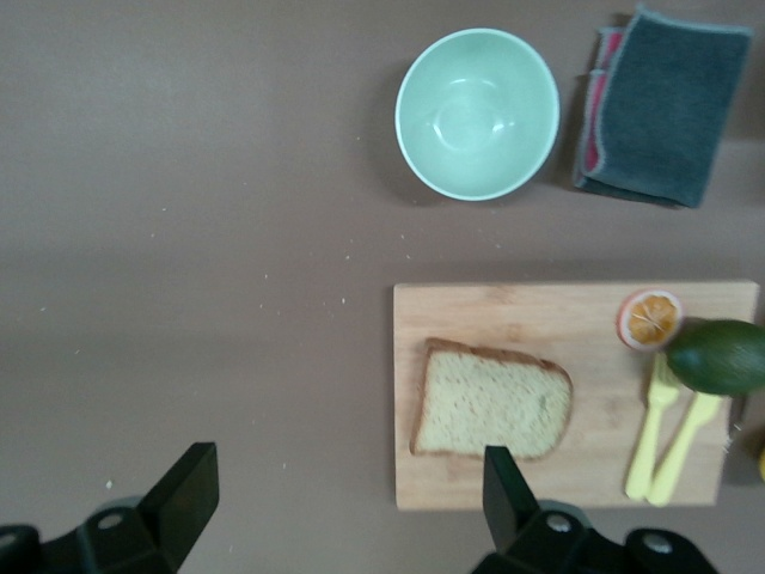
Prompt: how far should the hand go to the side and up or down to be in front of the orange slice seen at x=649, y=317
Report lengths in cm. Leave out the unit. Positive means right and down.
Response: (+25.2, -0.5)

Prompt: How far apart sideways are the gripper tips and the wooden cutting board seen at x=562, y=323, and in what direction, in cm? Leave out the unit. Use signs: + is right.
Response: +17.5

Prompt: In this image, is the avocado less than 23 cm from the tips of the fingers? (yes/no)
Response: no

Prompt: Range to the wooden cutting board, in cm? Leave out the unit.
Response: 42.2

Prompt: Along the approach direction, how far must the gripper still advance to reach the orange slice seen at x=649, y=317, in cm? Leave out the unit.
Response: 25.1

